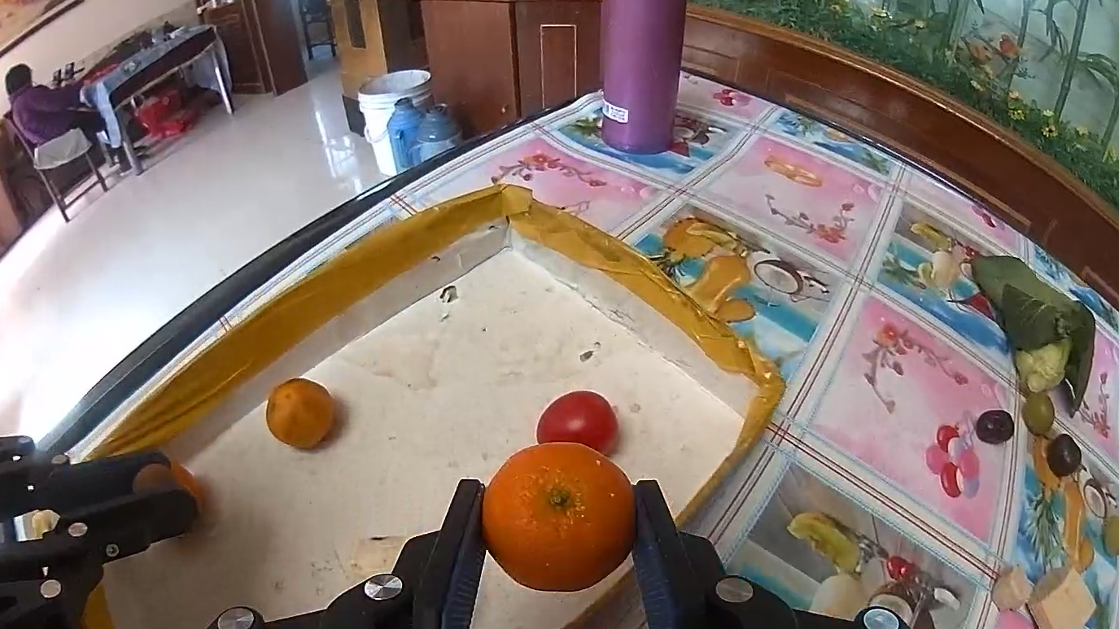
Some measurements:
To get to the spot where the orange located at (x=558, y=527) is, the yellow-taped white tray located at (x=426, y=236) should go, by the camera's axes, 6.7 centimeters to the right, 10.1 centimeters down and 15.2 centimeters back.
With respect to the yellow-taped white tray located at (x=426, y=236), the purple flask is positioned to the right in the frame.
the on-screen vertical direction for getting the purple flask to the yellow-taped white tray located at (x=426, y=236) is down
